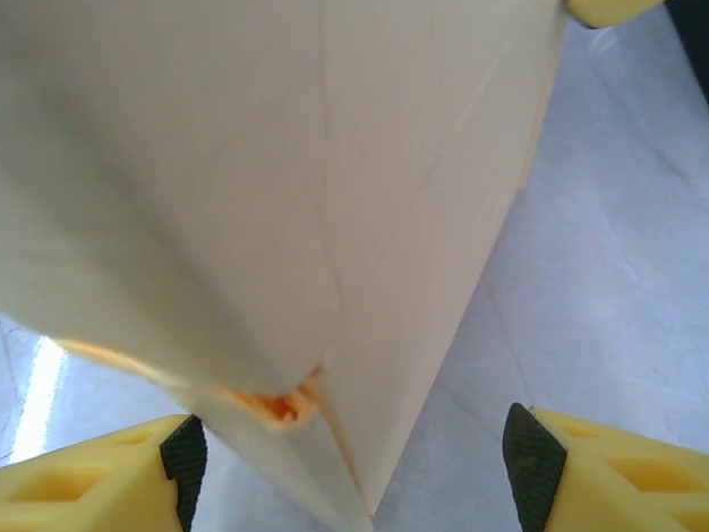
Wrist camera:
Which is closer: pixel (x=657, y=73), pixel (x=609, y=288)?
That's pixel (x=609, y=288).
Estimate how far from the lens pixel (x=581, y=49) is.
That's 28.4 cm.
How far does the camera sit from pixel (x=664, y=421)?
18.8 cm from the camera.
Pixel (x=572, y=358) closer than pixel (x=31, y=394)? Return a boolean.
false
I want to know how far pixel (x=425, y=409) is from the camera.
16.8 cm from the camera.
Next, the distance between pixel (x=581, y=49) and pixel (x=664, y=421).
Around 22.6 cm.
